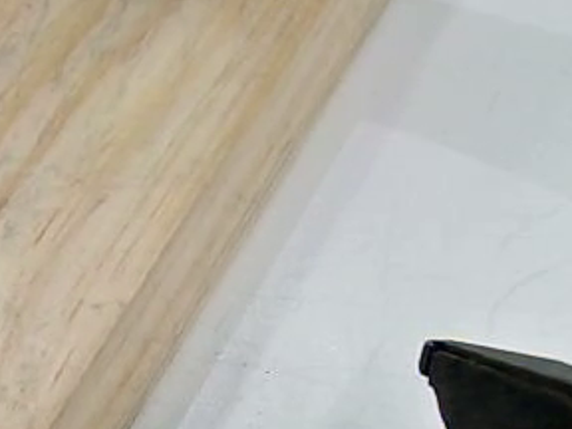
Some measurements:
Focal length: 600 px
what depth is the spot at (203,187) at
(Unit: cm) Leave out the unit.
10.8
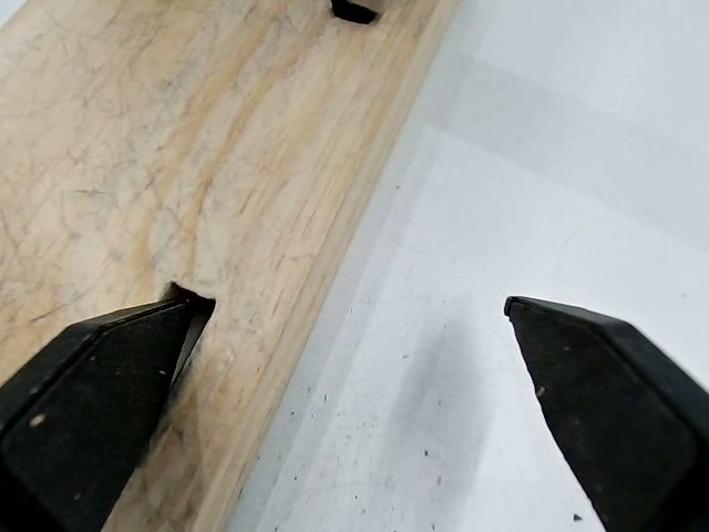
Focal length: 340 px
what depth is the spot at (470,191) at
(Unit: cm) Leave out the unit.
13.8
